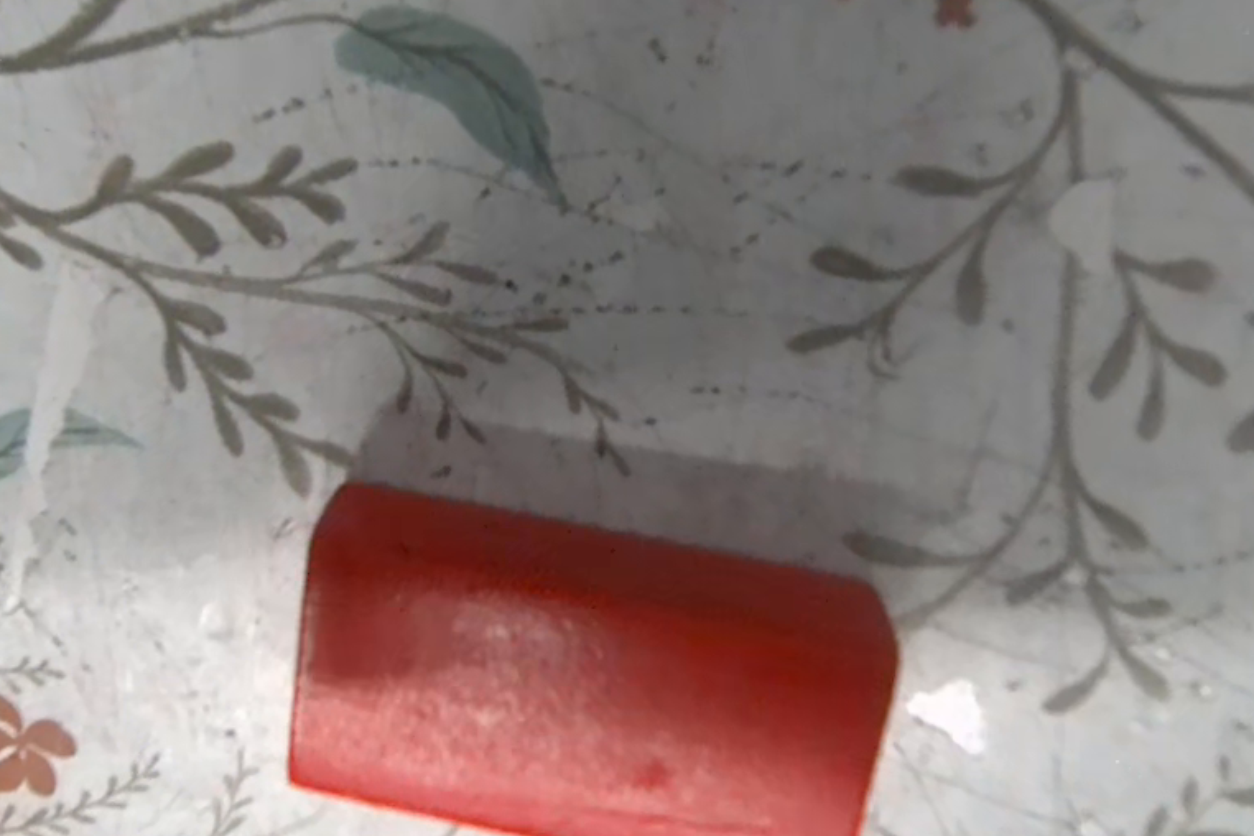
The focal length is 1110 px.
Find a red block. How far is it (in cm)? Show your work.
Location: (588, 688)
Edge pixels: (300, 632), (881, 749)
Span in pixels = sqrt((881 - 300)^2 + (749 - 632)^2) = 593 px
Physical span: about 5.9 cm
Distance = focal length * physical span / span in pixels = 1110 * 5.9 / 593 = 11.0 cm
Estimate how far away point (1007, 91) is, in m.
0.108
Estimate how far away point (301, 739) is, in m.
0.117
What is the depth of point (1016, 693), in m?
0.123
